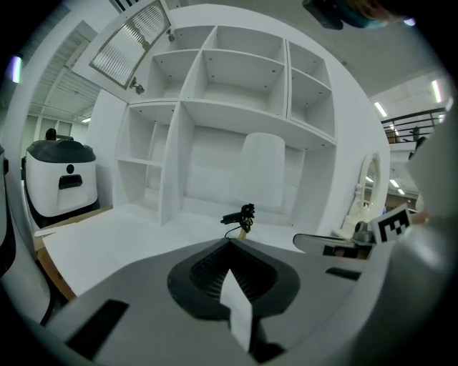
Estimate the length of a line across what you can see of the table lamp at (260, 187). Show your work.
Actual span ~ 12.4 cm
Opposite edges: (235, 180), (281, 194)
Span in the image = sqrt((281 - 235)**2 + (194 - 180)**2) = 48 px
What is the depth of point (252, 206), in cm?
31.7
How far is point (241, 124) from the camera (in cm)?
48.4
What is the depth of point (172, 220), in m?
0.471
